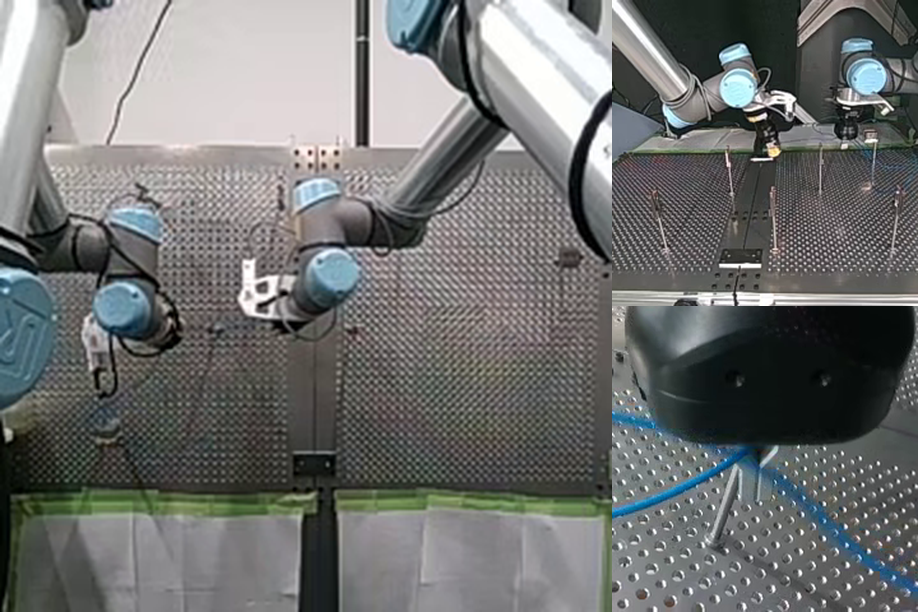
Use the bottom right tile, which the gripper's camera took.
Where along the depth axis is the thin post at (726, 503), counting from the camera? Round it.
27cm
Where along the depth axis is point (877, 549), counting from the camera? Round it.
35cm
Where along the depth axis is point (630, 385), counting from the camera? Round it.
41cm
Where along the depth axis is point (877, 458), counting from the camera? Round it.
44cm
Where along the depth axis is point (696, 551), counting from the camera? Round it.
30cm
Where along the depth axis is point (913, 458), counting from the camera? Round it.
46cm
